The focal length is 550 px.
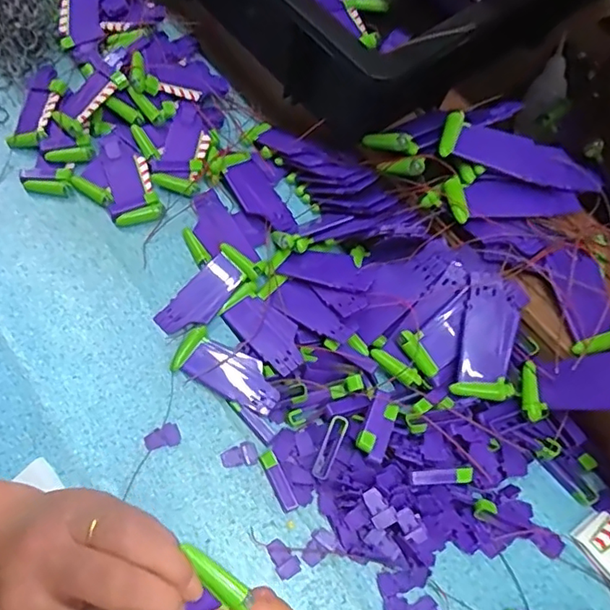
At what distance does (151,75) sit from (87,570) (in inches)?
17.01

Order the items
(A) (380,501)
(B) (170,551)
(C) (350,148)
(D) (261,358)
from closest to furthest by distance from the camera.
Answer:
(B) (170,551), (A) (380,501), (D) (261,358), (C) (350,148)

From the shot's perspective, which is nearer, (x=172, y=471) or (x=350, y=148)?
(x=172, y=471)

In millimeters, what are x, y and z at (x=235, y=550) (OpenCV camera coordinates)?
(-50, 175, 369)

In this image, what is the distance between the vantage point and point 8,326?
1.374ft

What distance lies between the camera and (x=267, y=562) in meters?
0.368

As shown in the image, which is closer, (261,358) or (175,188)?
(261,358)

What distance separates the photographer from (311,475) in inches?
15.53

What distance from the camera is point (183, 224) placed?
482 millimetres

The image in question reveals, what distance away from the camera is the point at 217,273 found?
457 mm

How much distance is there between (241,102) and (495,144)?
0.240 m

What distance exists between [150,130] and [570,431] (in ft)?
1.383

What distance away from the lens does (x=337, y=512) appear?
386 mm

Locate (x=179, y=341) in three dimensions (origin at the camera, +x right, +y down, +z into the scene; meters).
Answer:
(-0.103, 0.031, 0.432)

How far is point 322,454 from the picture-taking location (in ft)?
1.313

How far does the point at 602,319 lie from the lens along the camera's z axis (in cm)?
41.0

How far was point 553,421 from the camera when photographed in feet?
1.374

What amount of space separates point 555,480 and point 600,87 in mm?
335

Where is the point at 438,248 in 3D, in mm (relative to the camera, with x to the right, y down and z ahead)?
(94, -38, 434)

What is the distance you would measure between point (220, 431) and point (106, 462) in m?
0.089

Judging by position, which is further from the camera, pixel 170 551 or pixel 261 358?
pixel 261 358

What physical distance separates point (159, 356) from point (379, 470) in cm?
18.9

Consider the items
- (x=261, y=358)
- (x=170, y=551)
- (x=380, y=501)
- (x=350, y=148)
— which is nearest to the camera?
(x=170, y=551)
